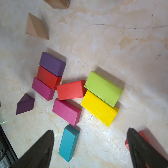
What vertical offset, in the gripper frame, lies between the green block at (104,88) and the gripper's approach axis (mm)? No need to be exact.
up: 8
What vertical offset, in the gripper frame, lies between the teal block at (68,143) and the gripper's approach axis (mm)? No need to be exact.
down: 104
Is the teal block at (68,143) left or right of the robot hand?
left
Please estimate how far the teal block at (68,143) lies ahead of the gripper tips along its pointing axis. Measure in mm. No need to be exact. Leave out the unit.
55
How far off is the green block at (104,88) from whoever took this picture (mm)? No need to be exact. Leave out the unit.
156
